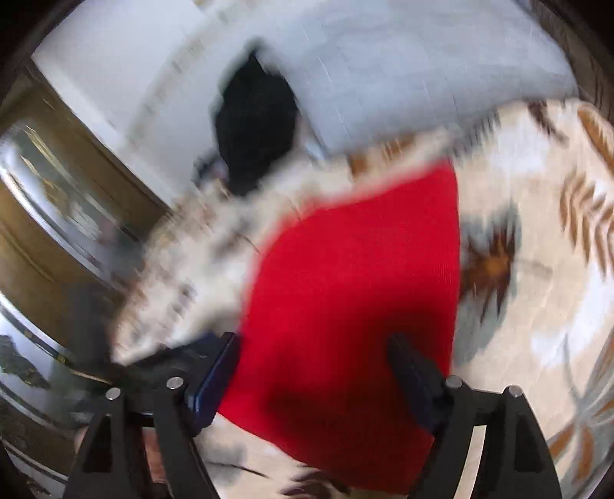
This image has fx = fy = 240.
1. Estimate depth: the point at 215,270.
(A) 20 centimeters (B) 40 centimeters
B
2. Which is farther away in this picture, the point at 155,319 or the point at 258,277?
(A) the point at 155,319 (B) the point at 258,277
A
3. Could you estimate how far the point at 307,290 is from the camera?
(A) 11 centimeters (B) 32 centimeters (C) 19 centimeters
C
